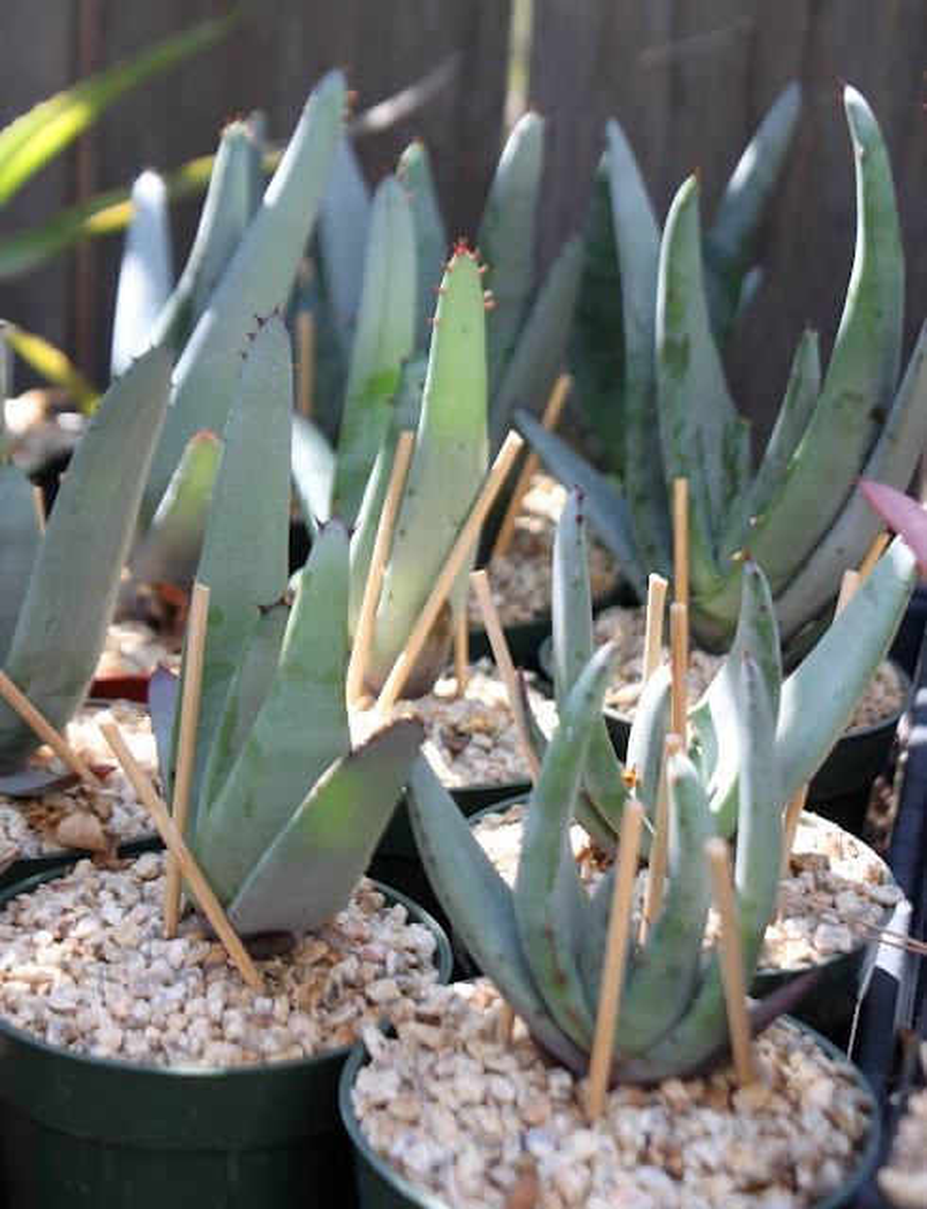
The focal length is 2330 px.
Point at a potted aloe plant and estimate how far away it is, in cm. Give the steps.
Pixel: (717, 439)
Edge pixels: (763, 139), (814, 797)
Size in pixels = √((814 - 763)² + (797 - 139)²) = 660 px
Physical size ≈ 22.4 cm
Depth = focal length · physical size / size in pixels = 2330 · 22.4 / 660 = 79.1 cm
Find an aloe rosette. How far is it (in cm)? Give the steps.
Pixel: (277, 687)
Edge pixels: (260, 324), (294, 931)
Size in pixels = √((294 - 260)² + (931 - 324)²) = 608 px
Physical size ≈ 15.9 cm
Depth = focal length · physical size / size in pixels = 2330 · 15.9 / 608 = 60.9 cm
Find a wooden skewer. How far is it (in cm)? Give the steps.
Pixel: (186, 742)
Edge pixels: (171, 935), (201, 583)
Size in pixels = √((201 - 171)² + (935 - 583)²) = 353 px
Physical size ≈ 9.3 cm
Depth = focal length · physical size / size in pixels = 2330 · 9.3 / 353 = 61.4 cm
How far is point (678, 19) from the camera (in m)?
0.94
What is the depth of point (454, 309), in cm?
72.2
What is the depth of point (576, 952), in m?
0.58
